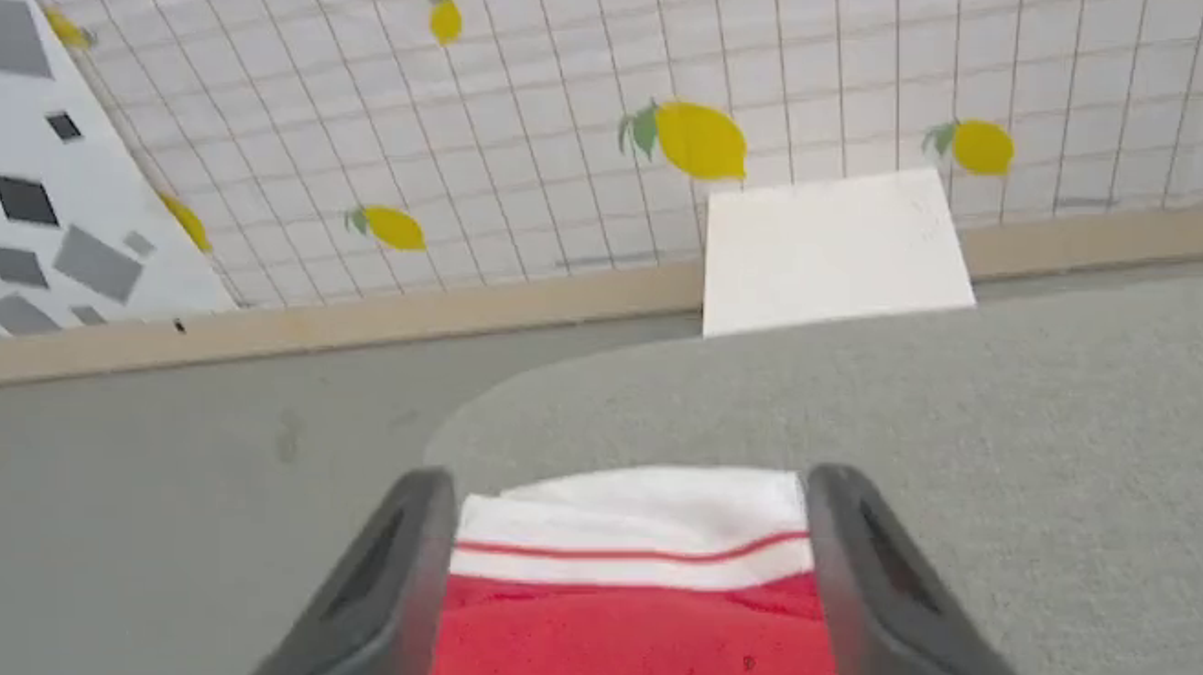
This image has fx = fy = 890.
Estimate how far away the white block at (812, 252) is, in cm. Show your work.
Actual size ~ 21.4 cm
Opposite edges: (705, 264), (957, 237)
Size in the image = sqrt((957 - 705)**2 + (264 - 237)**2) = 253 px
Distance from the camera = focal length * actual size / size in the image = 890 * 21.4 / 253 = 75.3 cm
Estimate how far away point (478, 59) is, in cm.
79.8
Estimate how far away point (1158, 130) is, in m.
0.782
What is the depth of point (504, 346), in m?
1.010
